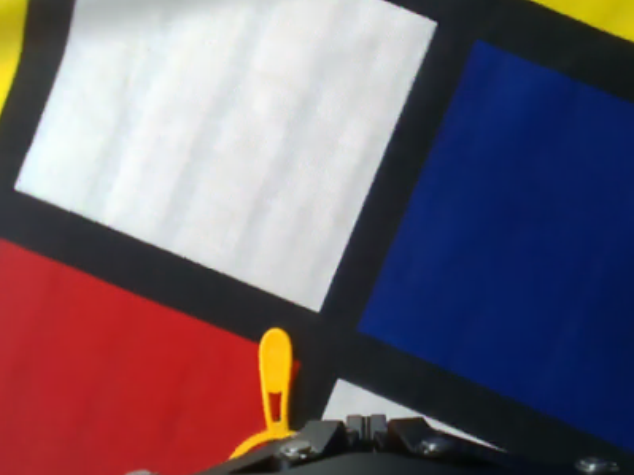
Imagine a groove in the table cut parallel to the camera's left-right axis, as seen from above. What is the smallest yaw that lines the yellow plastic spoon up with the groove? 76 degrees
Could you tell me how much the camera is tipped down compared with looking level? 82 degrees
